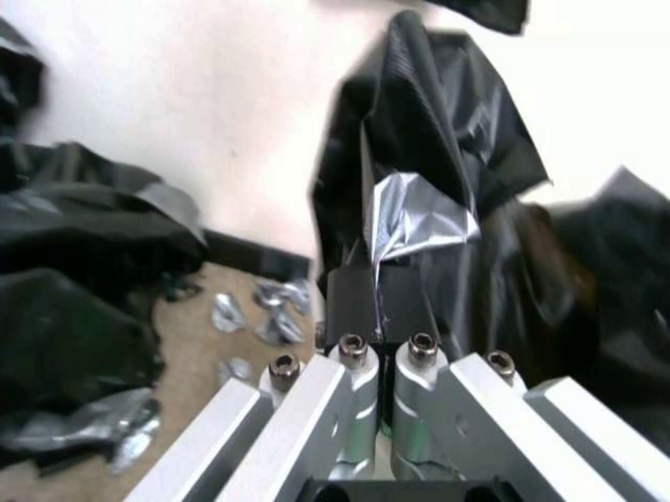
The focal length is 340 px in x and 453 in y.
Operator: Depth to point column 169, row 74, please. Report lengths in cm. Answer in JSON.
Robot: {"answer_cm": 47.7}
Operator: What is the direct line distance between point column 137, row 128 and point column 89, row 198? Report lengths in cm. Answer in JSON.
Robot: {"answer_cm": 17.4}
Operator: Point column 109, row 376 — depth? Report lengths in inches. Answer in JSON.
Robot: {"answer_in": 14.0}
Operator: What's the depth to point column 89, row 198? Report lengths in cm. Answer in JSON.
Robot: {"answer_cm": 37.0}
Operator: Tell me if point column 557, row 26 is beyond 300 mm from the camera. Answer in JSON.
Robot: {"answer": true}
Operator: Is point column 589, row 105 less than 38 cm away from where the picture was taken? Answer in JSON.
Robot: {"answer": false}
